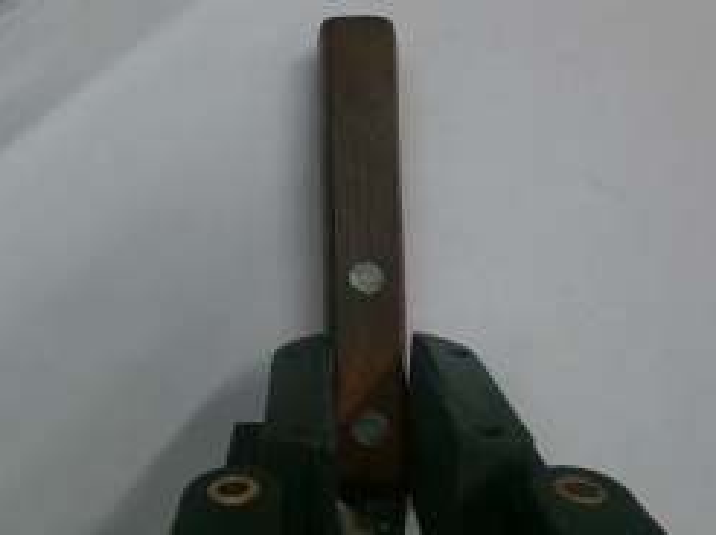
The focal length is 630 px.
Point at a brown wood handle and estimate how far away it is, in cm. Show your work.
Pixel: (365, 283)
Endpoints: (328, 258), (400, 255)
Apparent size = sqrt((400 - 328)^2 + (258 - 255)^2) = 72 px
Real size: about 1.1 cm
Depth = focal length * real size / apparent size = 630 * 1.1 / 72 = 9.6 cm
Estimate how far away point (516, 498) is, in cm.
7.2
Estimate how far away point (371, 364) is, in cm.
9.2
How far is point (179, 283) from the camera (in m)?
0.123
